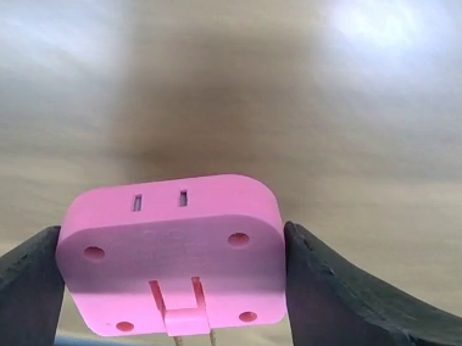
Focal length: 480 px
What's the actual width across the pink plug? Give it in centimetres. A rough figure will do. 6
